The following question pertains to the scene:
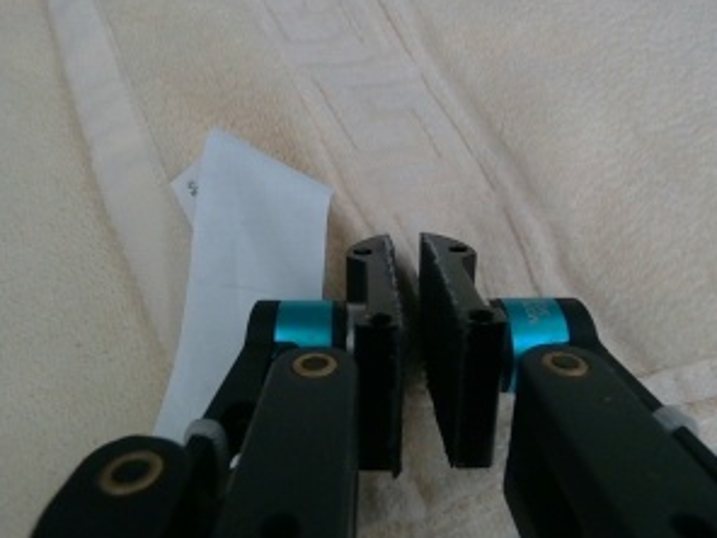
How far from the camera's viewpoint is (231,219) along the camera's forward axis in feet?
0.487

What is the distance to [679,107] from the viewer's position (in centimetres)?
17.9

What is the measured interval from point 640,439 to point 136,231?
148 mm

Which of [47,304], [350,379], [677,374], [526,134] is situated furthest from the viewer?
[526,134]

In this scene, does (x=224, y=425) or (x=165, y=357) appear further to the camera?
(x=165, y=357)

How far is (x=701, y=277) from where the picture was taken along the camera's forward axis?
150mm

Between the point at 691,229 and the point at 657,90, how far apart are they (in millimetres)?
53

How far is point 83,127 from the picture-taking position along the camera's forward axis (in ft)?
0.590

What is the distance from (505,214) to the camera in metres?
0.165

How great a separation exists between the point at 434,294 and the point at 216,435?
5.0cm

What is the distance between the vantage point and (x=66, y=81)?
18.8 centimetres

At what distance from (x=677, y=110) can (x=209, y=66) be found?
0.162 m

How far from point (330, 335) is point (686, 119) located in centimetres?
15.7

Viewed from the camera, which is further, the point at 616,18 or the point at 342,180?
the point at 616,18

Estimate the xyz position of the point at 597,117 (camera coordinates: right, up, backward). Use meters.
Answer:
(0.081, 0.052, -0.179)

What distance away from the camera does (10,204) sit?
16.7 cm

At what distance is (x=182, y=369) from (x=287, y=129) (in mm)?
86

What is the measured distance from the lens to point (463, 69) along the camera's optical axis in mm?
189

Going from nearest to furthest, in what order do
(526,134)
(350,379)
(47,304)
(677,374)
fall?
1. (350,379)
2. (677,374)
3. (47,304)
4. (526,134)

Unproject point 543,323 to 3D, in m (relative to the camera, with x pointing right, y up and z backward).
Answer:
(0.031, -0.009, -0.088)

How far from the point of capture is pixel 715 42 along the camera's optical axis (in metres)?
0.188

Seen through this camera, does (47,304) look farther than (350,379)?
Yes

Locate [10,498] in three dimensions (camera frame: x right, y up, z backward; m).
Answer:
(-0.079, -0.052, -0.118)
